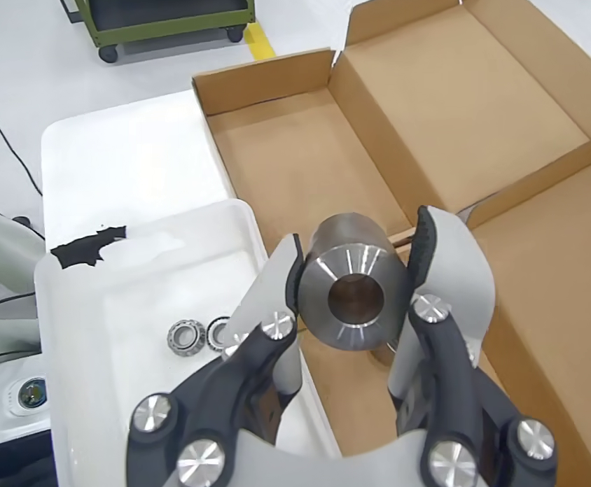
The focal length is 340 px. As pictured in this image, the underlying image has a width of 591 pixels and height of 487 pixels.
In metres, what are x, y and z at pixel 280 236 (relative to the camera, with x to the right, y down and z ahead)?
(-0.021, -0.009, 0.424)

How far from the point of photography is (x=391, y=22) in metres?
0.460

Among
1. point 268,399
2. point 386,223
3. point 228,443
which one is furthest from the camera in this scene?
point 386,223

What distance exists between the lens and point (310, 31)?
59.23 inches

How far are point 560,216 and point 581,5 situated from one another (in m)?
2.705

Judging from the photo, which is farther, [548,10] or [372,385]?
[548,10]

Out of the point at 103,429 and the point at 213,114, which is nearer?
the point at 103,429

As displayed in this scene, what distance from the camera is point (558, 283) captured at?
28.5 cm

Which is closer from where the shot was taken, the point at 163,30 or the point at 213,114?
the point at 213,114

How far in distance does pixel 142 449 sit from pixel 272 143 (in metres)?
0.453

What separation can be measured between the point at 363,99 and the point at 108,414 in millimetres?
477

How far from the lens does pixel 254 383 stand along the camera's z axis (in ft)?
0.265

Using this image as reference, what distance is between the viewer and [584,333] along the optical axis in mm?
266

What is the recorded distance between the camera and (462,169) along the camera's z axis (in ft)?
1.225

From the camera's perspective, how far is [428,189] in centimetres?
38.0

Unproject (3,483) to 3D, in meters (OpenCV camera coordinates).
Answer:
(-0.511, 0.419, 0.603)

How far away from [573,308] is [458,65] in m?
0.342

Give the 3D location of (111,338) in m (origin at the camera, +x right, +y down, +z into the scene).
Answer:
(-0.198, 0.102, 0.384)

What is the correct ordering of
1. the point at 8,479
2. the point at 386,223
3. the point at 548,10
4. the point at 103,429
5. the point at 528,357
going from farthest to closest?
the point at 548,10 > the point at 8,479 > the point at 386,223 > the point at 103,429 > the point at 528,357

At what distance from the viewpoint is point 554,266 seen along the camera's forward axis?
288 millimetres

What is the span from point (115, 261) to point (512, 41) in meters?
0.561

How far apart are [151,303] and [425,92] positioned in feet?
1.400

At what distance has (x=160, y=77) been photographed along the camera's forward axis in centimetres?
137.6
